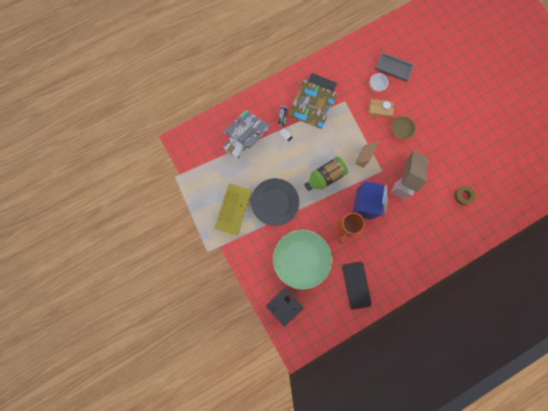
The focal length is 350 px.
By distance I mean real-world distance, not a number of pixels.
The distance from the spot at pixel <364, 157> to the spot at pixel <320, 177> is 17 centimetres.
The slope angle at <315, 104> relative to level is 8°.
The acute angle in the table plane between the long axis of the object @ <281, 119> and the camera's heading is 8°.
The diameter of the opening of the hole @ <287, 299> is 2 centimetres.
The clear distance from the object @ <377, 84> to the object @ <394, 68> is 2 centimetres.
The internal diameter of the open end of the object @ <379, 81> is 6 centimetres.
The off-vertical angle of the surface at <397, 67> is 90°.
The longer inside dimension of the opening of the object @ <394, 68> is 11 centimetres.
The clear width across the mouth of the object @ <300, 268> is 18 centimetres.
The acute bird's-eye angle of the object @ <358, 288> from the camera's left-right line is 81°.
